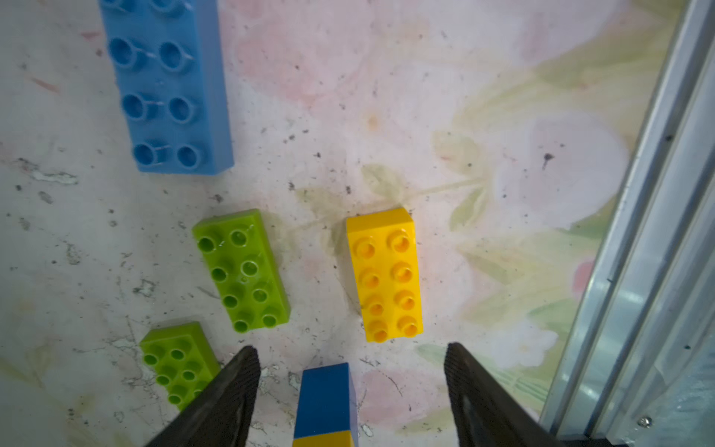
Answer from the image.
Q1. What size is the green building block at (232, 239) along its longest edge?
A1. 6.4cm

